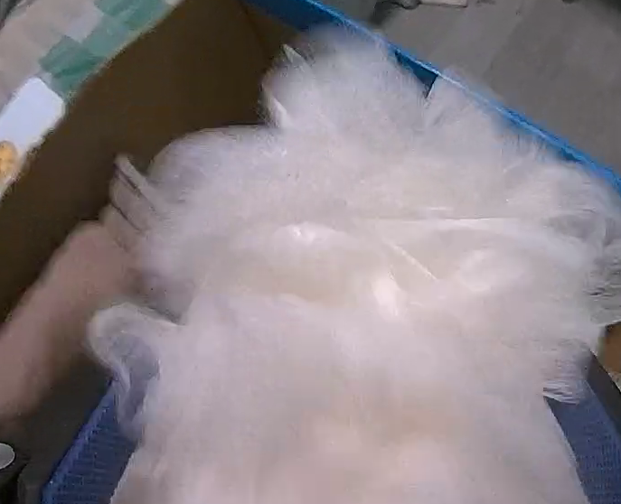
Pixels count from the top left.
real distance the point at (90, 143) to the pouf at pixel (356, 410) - 18.7 centimetres
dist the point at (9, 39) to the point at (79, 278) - 73.4 centimetres
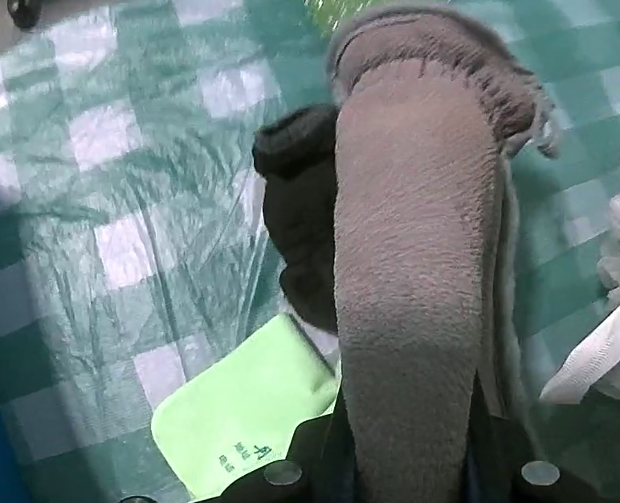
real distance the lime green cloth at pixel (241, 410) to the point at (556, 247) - 17.1 centimetres
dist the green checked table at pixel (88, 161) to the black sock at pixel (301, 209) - 11.8 centimetres
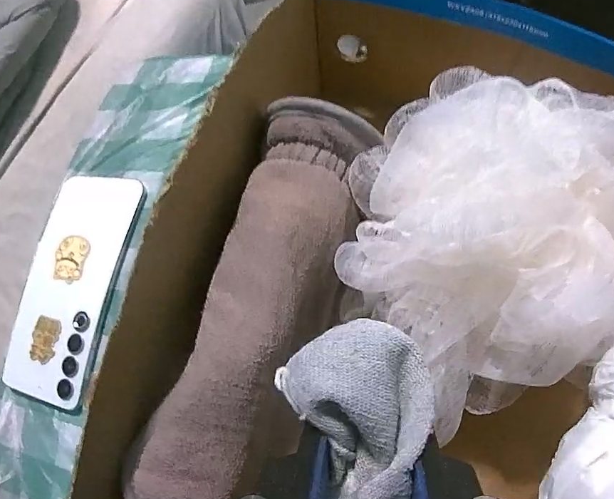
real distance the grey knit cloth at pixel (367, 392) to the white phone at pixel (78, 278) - 24.2 centimetres
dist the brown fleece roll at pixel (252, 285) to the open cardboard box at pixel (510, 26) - 20.2 centimetres
